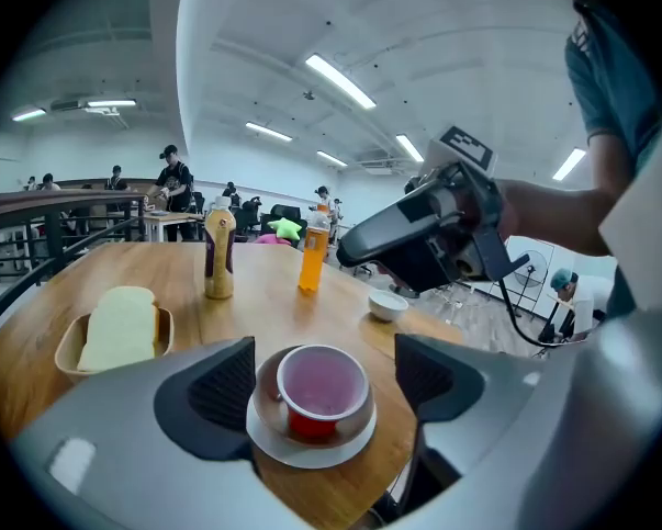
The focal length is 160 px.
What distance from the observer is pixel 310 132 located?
397.5 cm

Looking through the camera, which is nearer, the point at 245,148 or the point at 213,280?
the point at 213,280

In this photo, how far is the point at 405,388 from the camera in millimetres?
69

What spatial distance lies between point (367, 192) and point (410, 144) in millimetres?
2599

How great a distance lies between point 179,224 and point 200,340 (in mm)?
2747

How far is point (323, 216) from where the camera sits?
422mm

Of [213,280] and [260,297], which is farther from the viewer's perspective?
[260,297]

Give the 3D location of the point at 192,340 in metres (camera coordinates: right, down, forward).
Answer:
(-0.214, 0.119, 0.200)

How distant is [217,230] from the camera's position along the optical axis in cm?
28.0

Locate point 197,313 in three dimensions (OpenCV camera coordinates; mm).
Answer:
(-256, 94, 260)

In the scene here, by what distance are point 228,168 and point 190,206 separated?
9.697ft

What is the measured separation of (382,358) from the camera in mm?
259

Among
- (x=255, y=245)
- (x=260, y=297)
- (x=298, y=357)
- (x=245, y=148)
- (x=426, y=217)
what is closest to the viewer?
(x=426, y=217)

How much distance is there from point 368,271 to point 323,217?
3.112 metres

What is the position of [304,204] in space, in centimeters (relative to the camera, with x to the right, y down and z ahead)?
(-95.0, -217.3, 567.0)

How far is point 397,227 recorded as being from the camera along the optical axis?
116mm

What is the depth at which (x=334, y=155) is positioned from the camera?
192.69 inches

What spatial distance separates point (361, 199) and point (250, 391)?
5.937m

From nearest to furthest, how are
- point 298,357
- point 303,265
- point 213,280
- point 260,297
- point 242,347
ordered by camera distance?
point 242,347
point 298,357
point 213,280
point 260,297
point 303,265

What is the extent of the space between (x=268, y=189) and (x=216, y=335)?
18.431 ft

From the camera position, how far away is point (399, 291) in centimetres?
265.6

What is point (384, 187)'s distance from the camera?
16.447 ft

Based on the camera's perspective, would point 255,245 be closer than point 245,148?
Yes
